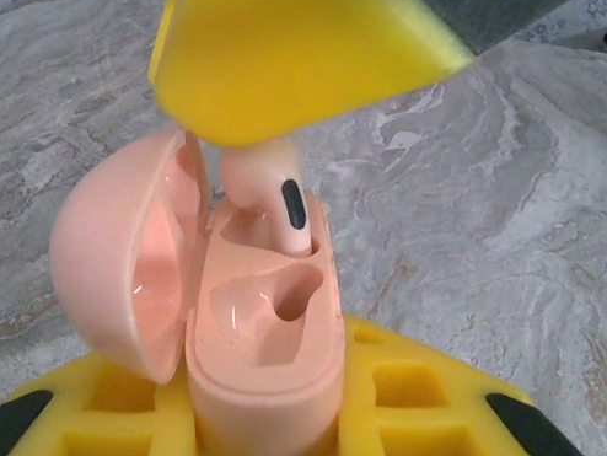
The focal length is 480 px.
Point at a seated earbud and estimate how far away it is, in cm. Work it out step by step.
Pixel: (261, 173)
Endpoints: (235, 205), (303, 195)
Size in pixels = √((303 − 235)² + (205 − 195)²) = 69 px
True size ≈ 1.1 cm
Distance from the camera = focal length × true size / size in pixels = 480 × 1.1 / 69 = 7.7 cm
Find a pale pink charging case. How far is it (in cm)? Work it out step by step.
Pixel: (157, 273)
Endpoints: (91, 171), (341, 398)
Size in pixels = √((341 − 91)² + (398 − 171)²) = 338 px
True size ≈ 4.4 cm
Distance from the camera = focal length × true size / size in pixels = 480 × 4.4 / 338 = 6.2 cm
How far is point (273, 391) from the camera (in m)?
0.053
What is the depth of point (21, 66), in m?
0.493
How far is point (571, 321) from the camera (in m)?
0.281
